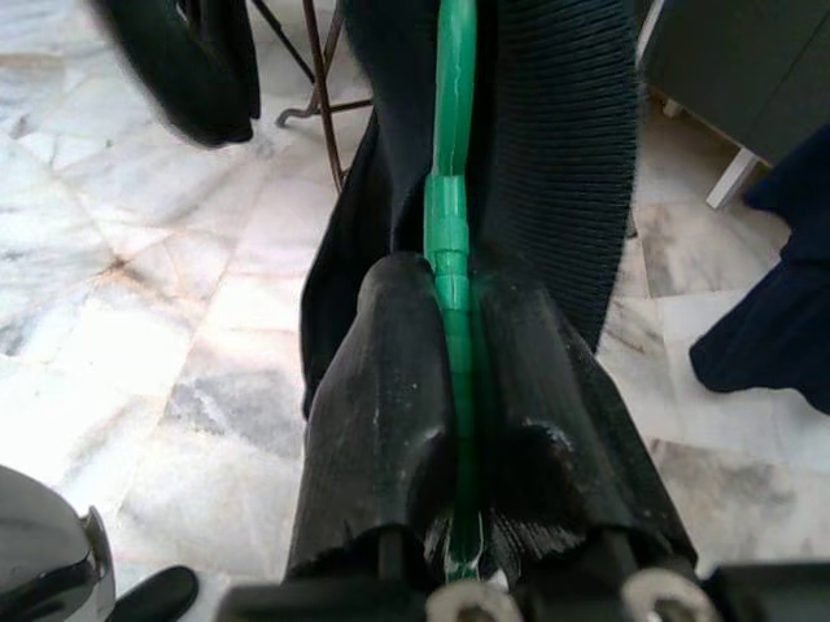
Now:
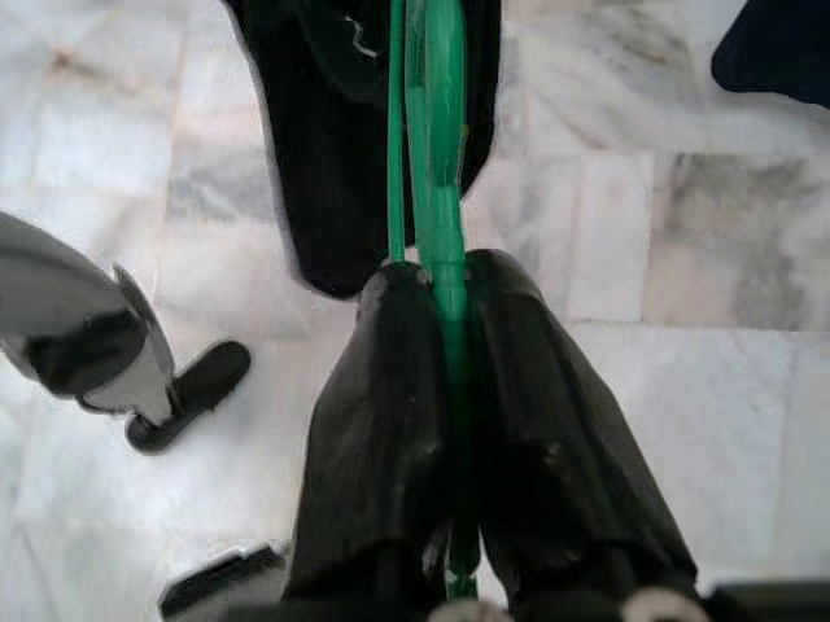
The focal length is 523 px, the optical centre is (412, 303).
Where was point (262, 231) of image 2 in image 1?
[247, 452]
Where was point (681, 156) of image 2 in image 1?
[656, 441]
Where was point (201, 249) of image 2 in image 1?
[184, 459]
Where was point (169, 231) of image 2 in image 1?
[158, 435]
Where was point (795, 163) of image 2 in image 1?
[765, 468]
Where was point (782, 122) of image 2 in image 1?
[750, 424]
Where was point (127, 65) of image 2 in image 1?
[173, 276]
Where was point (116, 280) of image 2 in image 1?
[85, 519]
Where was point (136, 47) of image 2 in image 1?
[185, 263]
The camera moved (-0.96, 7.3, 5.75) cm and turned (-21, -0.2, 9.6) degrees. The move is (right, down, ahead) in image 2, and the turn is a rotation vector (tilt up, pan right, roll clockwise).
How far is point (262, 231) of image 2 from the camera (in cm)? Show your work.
Same point in image 1: (247, 452)
Lens distortion: small
With the camera's turn undone = (247, 452) rotated by (21, 0.2, -9.6) degrees = (266, 281)
Parallax in y = 281 - 231 = 50 px
Pixels from centre = 281 - 303 = -22 px
Depth = (focal length × move down - pixels from centre × move ahead) / parallax = (523 × 7.3 - (-22) × 5.75) / 50 = (3817.9 - (-126.5)) / 50 = 3944.4 / 50 = 78.9 cm
